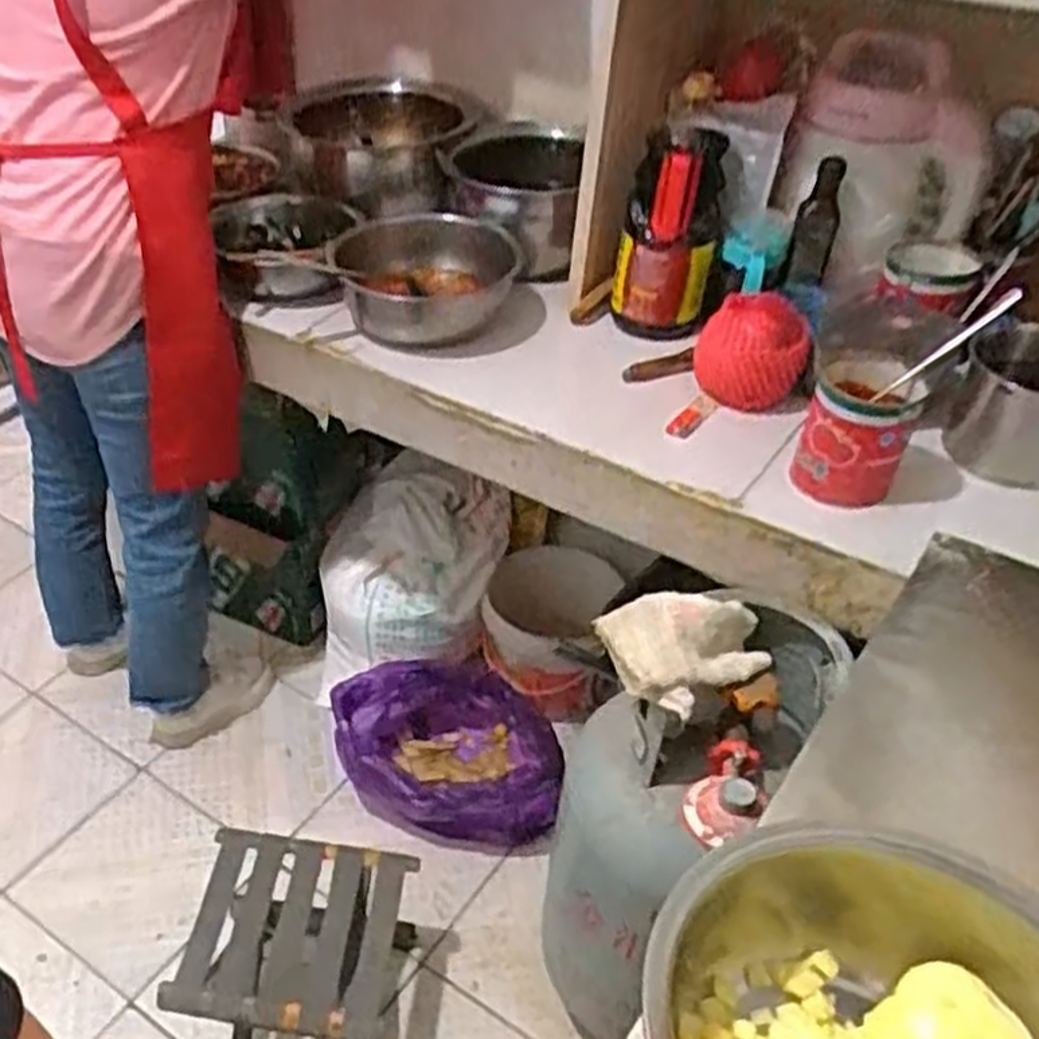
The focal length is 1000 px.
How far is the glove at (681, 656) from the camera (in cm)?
96.0
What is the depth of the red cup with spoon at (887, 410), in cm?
100.3
